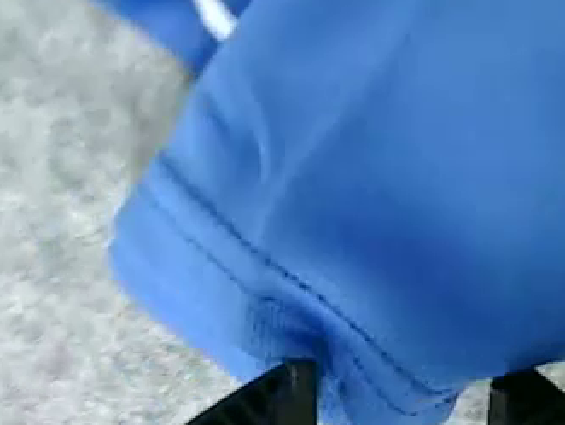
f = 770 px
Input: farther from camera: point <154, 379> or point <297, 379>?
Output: point <154, 379>
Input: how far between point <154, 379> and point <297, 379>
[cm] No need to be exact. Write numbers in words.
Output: eight centimetres
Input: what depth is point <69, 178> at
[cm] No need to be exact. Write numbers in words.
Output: seventeen centimetres
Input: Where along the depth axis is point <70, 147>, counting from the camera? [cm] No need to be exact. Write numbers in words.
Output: seventeen centimetres
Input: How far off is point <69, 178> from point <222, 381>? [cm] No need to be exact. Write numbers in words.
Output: six centimetres
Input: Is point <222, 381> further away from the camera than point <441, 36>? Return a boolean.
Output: true
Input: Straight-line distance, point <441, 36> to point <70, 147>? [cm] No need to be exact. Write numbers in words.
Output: nine centimetres
